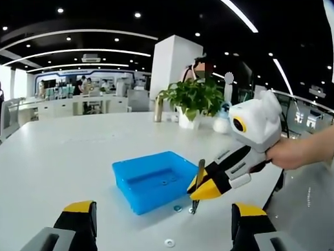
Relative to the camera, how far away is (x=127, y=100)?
8.510ft

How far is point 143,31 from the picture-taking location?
2850mm

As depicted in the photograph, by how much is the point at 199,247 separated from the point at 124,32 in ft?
12.89

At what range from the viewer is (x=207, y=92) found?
721mm

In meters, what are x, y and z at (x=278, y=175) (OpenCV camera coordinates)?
(0.422, 0.175, 0.358)

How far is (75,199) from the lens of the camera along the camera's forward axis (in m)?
0.21

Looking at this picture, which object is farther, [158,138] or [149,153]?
[158,138]

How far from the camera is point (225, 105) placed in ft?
2.57

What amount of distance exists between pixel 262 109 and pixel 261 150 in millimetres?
59

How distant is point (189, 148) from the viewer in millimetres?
535

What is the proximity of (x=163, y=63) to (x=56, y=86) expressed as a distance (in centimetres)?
403.4

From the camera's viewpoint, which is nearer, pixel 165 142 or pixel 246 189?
pixel 246 189

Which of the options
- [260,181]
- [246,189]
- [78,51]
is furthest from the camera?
[78,51]

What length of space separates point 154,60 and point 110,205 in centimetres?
367.6

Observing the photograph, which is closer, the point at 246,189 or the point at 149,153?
the point at 246,189

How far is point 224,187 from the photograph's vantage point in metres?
0.17

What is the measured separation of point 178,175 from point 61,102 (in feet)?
8.29

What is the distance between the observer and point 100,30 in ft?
8.33

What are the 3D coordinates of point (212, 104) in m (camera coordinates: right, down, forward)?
(0.254, -0.119, 0.724)

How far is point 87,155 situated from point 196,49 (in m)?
3.46

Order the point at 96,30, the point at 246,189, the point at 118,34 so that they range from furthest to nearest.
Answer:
the point at 118,34 → the point at 96,30 → the point at 246,189

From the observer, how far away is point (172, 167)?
364 mm

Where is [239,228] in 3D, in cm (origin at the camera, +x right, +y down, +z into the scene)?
(4.6, 6.3, 5.9)
